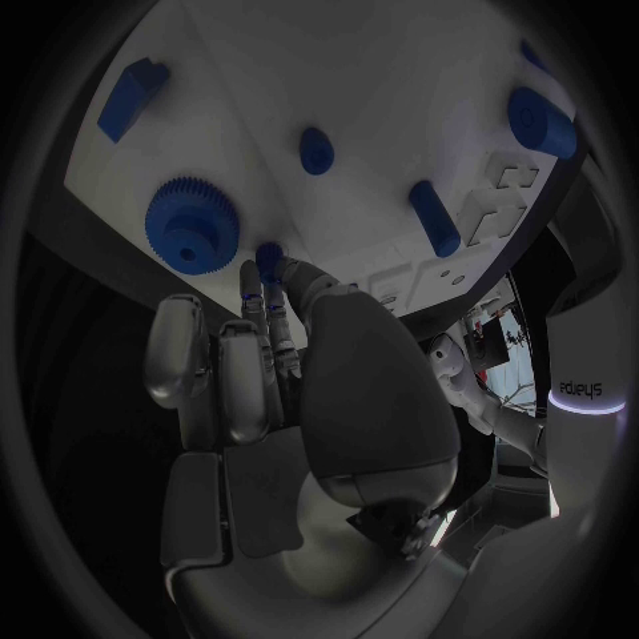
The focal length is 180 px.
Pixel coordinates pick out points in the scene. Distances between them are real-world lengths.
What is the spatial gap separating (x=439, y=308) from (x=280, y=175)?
16.06 inches

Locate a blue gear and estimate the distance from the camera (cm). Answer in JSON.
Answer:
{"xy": [193, 228], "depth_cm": 8.0}

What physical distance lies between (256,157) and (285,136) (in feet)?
0.078

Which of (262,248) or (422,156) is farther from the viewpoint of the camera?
(262,248)

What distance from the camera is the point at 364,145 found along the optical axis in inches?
2.69

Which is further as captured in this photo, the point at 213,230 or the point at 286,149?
the point at 213,230

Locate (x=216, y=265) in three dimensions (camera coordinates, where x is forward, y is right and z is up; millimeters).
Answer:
(116, -71, 31)

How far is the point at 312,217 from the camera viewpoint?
0.101m

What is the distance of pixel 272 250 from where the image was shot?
13.0 cm

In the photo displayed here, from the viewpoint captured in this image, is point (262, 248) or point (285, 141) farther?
point (262, 248)

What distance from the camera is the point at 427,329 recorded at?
49.6 centimetres

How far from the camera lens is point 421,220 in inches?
3.48

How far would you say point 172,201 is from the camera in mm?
70

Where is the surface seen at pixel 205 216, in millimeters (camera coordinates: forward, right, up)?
(84, -61, 46)

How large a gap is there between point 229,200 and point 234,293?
0.092 m

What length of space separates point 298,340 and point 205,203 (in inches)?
10.18

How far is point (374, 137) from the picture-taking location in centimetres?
6.5

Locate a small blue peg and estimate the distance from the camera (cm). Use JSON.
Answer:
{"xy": [270, 257], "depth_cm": 12.9}

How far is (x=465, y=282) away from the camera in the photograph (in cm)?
24.0
